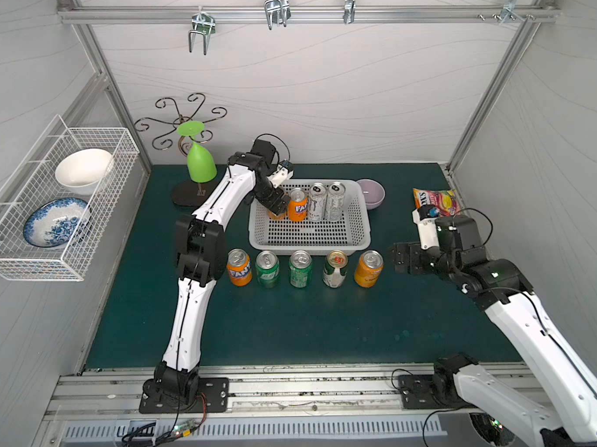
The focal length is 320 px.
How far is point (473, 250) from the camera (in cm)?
55.8
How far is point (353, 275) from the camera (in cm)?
93.5
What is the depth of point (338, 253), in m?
0.877
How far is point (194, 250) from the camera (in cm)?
63.1
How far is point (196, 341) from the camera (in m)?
0.665
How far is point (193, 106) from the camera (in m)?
0.956
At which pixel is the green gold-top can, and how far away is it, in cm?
(334, 274), 86.4 cm
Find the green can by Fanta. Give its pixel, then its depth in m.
(301, 261), 0.863 m
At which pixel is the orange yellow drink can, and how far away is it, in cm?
(370, 264), 87.9 cm
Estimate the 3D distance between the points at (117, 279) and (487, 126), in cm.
129.3
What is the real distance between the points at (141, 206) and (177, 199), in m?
0.127
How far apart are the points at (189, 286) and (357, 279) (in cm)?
49.7
